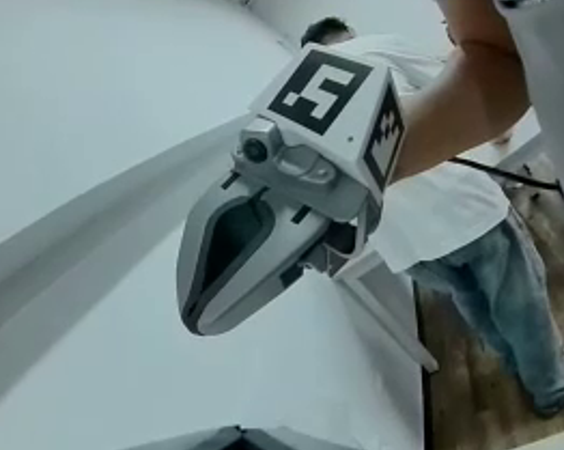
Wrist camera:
Q: The spot at (308,93) is how far from the camera? [cm] Answer in a sentence.
A: The range from the camera to the spot at (308,93) is 19.0 centimeters.
Q: Less than 260 centimeters from the camera: is that where the spot at (207,179) is? Yes or no?
A: yes
Q: Which is further off, the spot at (397,7) or the spot at (132,289)? Answer in a sentence.
A: Comparing the spot at (132,289) and the spot at (397,7), the more distant object is the spot at (397,7).
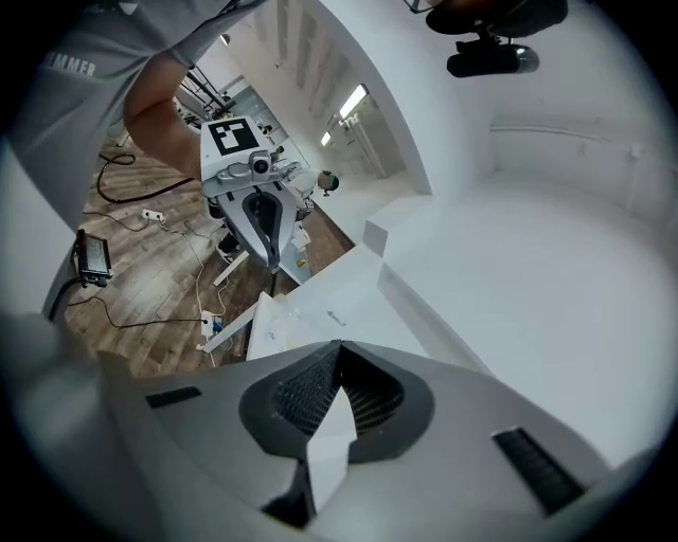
Q: The spot at (461,299) is how far from the camera? [cm] Answer in a sentence.
A: The range from the camera to the spot at (461,299) is 65.0 centimeters.
Q: Less than 10 centimeters from the camera: is that where the spot at (237,163) is? Yes or no?
A: no
Q: Which is further off, the spot at (351,248) or the spot at (411,320)? Answer in a sentence.
A: Comparing the spot at (411,320) and the spot at (351,248), the more distant object is the spot at (351,248).
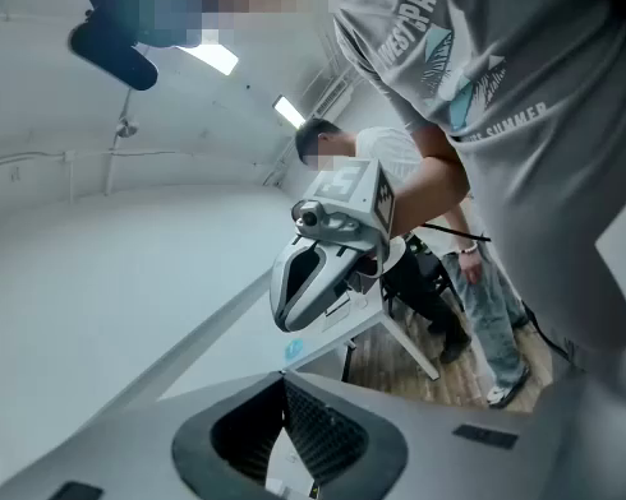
Q: The spot at (337,328) is how far from the camera? [cm] Answer in a sentence.
A: The range from the camera to the spot at (337,328) is 121.9 centimeters.
Q: Less than 300 centimeters from the camera: is that where the spot at (320,322) is? Yes or no?
A: yes
Q: Which is further off, the spot at (389,106) or the spot at (276,102)? Answer in a sentence.
A: Comparing the spot at (276,102) and the spot at (389,106), the more distant object is the spot at (389,106).
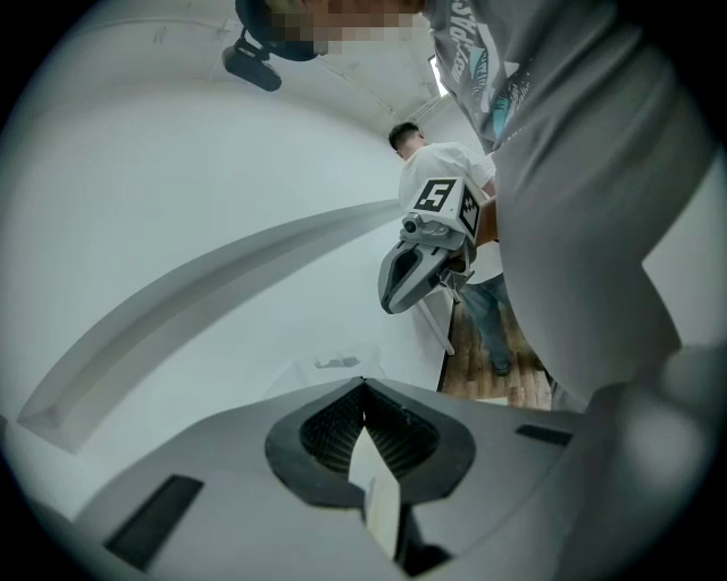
Q: The spot at (286,209) is how far from the camera? [cm] Answer in a sentence.
A: The range from the camera to the spot at (286,209) is 58.2 centimeters.
Q: Less than 80 centimeters from the camera: is that where the spot at (360,141) is? Yes or no?
A: no
Q: Which is further off, the spot at (444,316) or the spot at (300,371)? Answer in a sentence.
A: Comparing the spot at (300,371) and the spot at (444,316), the more distant object is the spot at (444,316).
